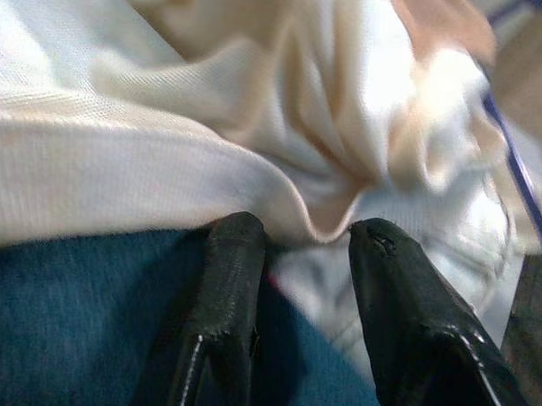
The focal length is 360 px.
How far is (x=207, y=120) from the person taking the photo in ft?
0.328

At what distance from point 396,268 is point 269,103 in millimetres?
51

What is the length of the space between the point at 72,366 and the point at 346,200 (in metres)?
0.079

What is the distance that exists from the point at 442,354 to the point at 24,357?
0.074 meters

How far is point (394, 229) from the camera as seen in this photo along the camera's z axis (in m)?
0.084

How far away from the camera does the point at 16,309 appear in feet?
0.229

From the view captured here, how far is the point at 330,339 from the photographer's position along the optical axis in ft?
0.367

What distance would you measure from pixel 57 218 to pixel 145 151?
2.2 cm

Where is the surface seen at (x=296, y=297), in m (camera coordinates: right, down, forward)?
(0.008, 0.030, 0.114)

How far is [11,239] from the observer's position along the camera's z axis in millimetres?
71

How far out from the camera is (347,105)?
86 millimetres

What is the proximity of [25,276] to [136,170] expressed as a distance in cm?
3.0

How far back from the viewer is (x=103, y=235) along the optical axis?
8.5 cm

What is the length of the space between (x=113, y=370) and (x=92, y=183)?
38 millimetres

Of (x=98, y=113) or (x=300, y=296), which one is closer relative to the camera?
(x=98, y=113)

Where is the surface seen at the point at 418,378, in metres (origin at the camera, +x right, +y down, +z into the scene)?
(0.025, 0.030, 0.060)

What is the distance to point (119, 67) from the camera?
10.1 cm

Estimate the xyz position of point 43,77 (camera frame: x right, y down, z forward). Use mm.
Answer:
(-57, -31, 90)

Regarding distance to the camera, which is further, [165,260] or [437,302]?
[165,260]

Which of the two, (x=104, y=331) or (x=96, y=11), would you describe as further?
(x=96, y=11)

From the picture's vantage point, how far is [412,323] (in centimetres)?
6.0
